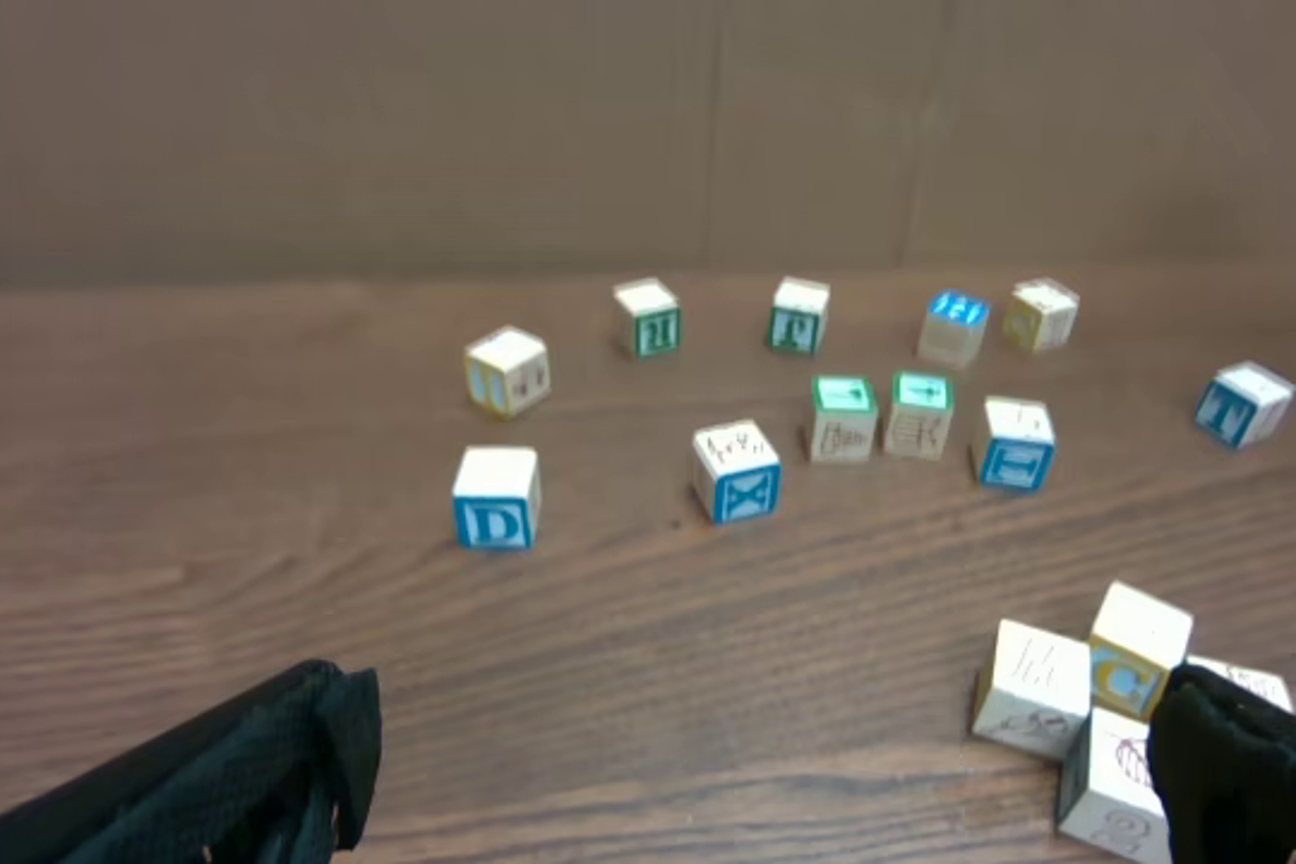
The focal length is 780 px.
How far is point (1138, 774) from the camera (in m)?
0.229
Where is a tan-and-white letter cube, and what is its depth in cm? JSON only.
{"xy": [1143, 627], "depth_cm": 27.4}
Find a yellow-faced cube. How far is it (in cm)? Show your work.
Location: (507, 373)
Endpoints: (468, 391), (546, 353)
Apparent size = sqrt((546 - 468)^2 + (391 - 353)^2) = 87 px
Physical size ≈ 4.5 cm
Distance from the camera = focal length * physical size / apparent size = 780 * 4.5 / 87 = 40.3 cm
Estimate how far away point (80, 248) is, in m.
0.484
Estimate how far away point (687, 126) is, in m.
0.500
